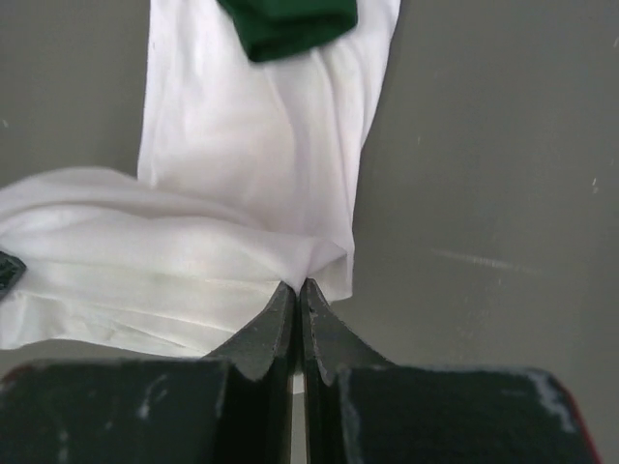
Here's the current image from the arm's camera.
- At what distance from the camera does the spot at (37, 264) appear? No need to be exact.
- 17 centimeters.
- Give the depth of the spot at (257, 142) relative to the camera. No need to be exact.
- 25 centimeters.
- distance from camera to the spot at (493, 321)? No need to be exact.
- 25 centimeters.
- What depth does the camera see the spot at (292, 192) at? No need to be exact.
- 25 centimeters.
- Tell me the distance between the camera and the spot at (93, 59). No need to be exact.
- 29 centimeters.
- distance camera the spot at (143, 130)
No need to be exact.
- 28 centimeters.
